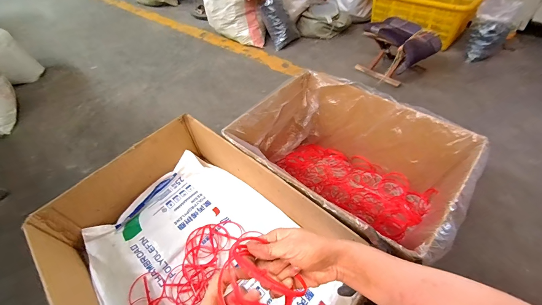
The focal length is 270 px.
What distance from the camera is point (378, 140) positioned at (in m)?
0.93

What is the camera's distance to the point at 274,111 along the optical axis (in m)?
0.89

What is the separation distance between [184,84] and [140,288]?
1143 millimetres

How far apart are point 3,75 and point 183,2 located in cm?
140.3

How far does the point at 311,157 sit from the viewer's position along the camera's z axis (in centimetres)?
109.8

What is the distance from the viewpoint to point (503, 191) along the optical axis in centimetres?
93.4

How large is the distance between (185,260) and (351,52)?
1.45 metres

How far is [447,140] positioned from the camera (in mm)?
766

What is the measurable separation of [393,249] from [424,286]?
0.23 meters

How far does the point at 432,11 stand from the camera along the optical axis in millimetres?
1548

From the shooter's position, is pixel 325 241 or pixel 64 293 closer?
pixel 325 241

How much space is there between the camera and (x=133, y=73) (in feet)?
5.56

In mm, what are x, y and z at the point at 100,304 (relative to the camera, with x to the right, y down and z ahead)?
(-392, 348, 629)

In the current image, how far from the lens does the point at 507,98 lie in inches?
50.49

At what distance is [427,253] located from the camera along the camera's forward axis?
20.27 inches

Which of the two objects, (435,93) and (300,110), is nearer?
(300,110)

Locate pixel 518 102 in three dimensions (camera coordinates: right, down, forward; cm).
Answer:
(114.0, -23.0, 126.0)

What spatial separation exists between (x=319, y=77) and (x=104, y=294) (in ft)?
2.86

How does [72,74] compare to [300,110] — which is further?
[72,74]

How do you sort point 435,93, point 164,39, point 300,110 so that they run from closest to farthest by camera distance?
point 300,110 → point 435,93 → point 164,39

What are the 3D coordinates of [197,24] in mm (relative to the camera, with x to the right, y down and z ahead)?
(-538, -940, 2008)

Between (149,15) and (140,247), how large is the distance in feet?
6.99

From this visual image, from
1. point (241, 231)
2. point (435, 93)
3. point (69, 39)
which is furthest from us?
point (69, 39)
